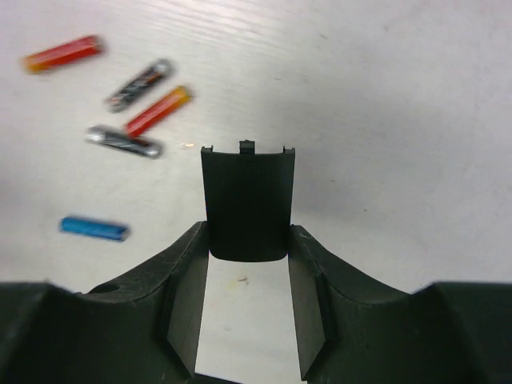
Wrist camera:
the orange battery at column 90, row 46 major axis length (mm) = 45
